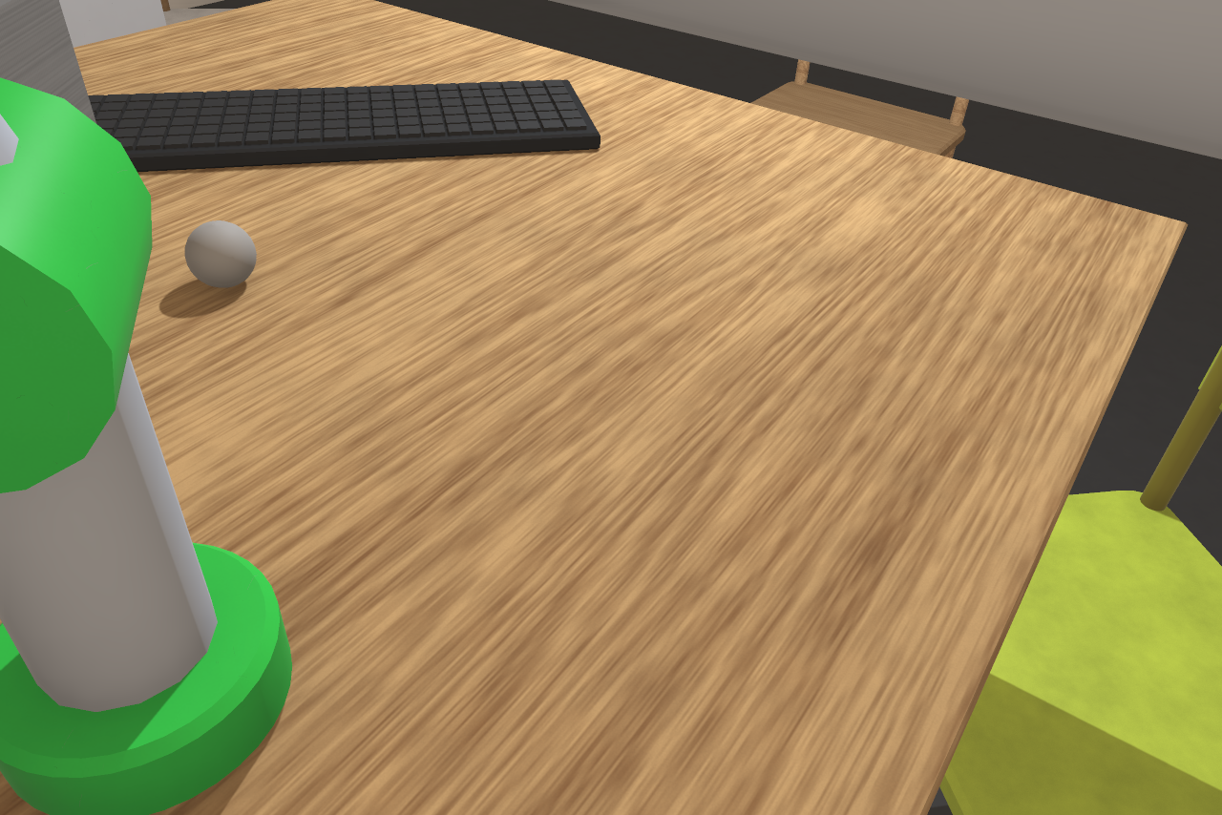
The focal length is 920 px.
Depth reading at the keyboard at (344, 123)? Round it.
Its depth is about 73 cm.
I want to know how far pixel (1102, 640) is from the ball at (220, 254). Round it.
About 88 cm, straight-line.
Range to the ball at (220, 254)? Round it.
It's roughly 54 cm from the lens.
How far from pixel (1171, 518) is the keyboard at (344, 123)? Round it.
It's about 99 cm.
what's the real distance pixel (368, 233) to pixel (233, 720)
Round it.
About 39 cm, straight-line.
Which one is closer to the lens, pixel (1171, 518) or pixel (848, 631), in this image?
Pixel (848, 631) sits closer.
